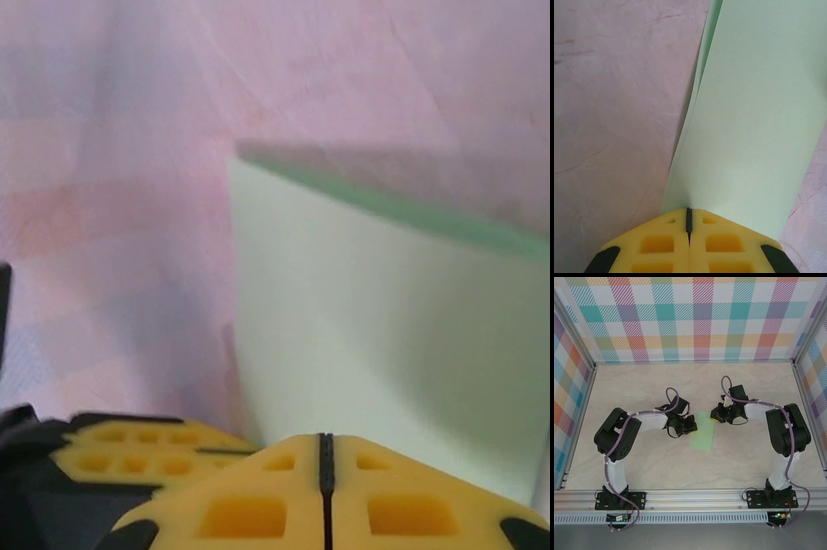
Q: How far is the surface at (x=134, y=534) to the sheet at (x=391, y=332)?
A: The surface at (x=134, y=534) and the sheet at (x=391, y=332) sit about 2.8 inches from each other.
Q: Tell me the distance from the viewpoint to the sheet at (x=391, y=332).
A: The image puts the sheet at (x=391, y=332) at a depth of 4.5 inches.
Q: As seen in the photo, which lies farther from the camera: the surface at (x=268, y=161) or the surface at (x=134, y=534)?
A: Ranking the surface at (x=268, y=161) and the surface at (x=134, y=534) by depth, the farther comes out as the surface at (x=268, y=161).
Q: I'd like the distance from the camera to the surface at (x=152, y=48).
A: The camera depth at the surface at (x=152, y=48) is 6.4 inches.
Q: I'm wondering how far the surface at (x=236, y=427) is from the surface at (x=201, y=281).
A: Going straight from the surface at (x=201, y=281) to the surface at (x=236, y=427) covers 2.1 inches.
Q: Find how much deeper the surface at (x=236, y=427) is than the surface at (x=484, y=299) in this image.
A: The additional distance from the camera to the surface at (x=236, y=427), beyond the surface at (x=484, y=299), is 3.6 inches.
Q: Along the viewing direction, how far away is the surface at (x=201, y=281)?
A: From where the picture was taken, the surface at (x=201, y=281) is about 7.0 inches away.
